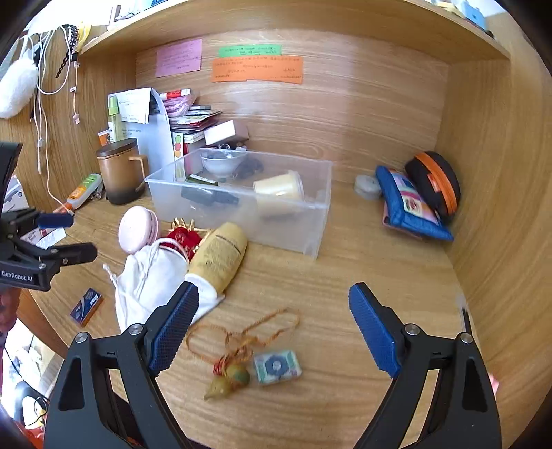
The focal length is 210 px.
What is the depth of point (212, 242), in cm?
22.6
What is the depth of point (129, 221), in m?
0.225
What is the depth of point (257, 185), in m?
0.293
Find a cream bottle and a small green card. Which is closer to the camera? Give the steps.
Cream bottle: pixel (217, 259), depth ≈ 21.0 cm
Small green card: pixel (259, 49), depth ≈ 33.0 cm
Depths: 21.0 < 33.0
Answer: cream bottle
